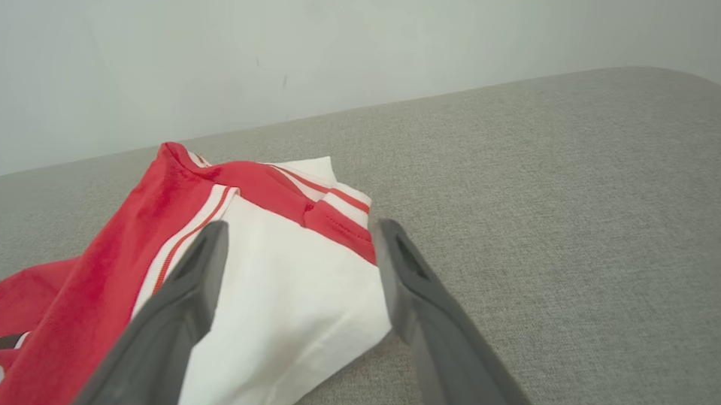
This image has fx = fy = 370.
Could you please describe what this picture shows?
A red and white garment with striped trim lies on a grey fabric surface in front of a pale wall, with two dark gripper fingers reaching in from the bottom.
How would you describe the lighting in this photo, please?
Soft and fairly even.
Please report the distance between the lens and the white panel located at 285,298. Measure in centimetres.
15.6 centimeters
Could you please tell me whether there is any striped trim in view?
Yes, there is striped trim on the garment.
